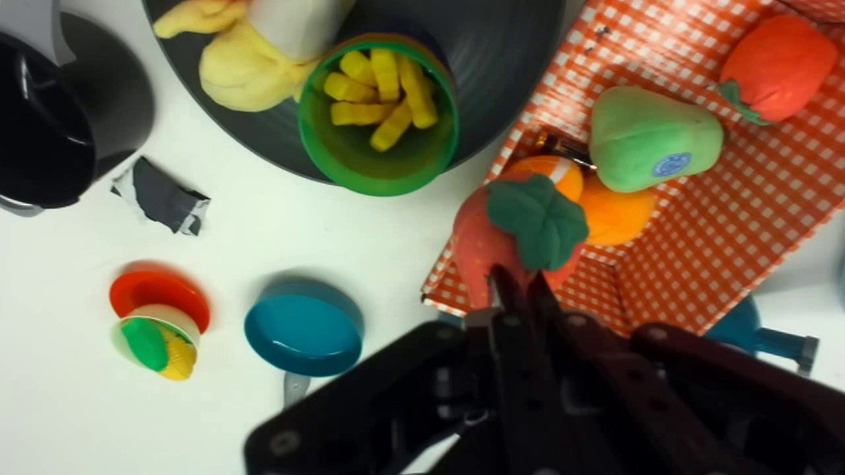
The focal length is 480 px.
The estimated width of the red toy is 50mm.
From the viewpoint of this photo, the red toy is 264mm away.
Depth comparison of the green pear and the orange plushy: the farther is the orange plushy.
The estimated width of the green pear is 55mm.
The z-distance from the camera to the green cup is 266mm.
